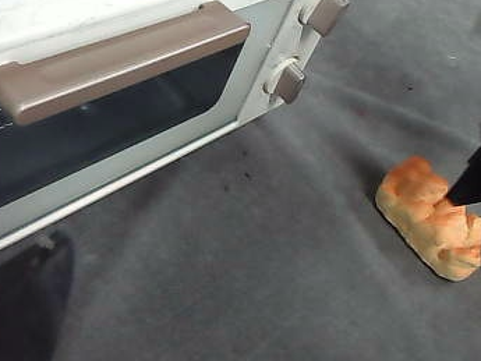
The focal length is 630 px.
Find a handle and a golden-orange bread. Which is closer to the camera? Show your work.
Handle: pixel (32, 92), depth ≈ 25.8 cm
Golden-orange bread: pixel (438, 226), depth ≈ 50.2 cm
Compare the depths: 25.8 < 50.2
Answer: handle
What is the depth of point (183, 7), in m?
0.327
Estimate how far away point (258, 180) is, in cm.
52.4
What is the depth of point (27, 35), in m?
0.264
